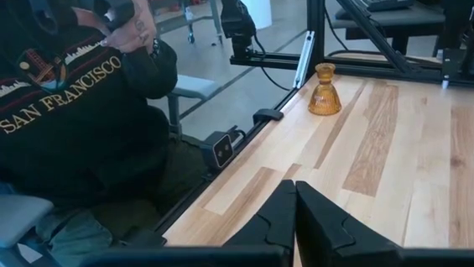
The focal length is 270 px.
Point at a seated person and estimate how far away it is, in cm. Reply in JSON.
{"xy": [75, 118], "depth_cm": 49.0}
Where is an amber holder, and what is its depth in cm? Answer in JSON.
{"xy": [324, 90], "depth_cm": 55.2}
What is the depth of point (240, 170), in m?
0.440
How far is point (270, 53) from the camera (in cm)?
82.9
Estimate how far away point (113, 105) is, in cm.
53.9
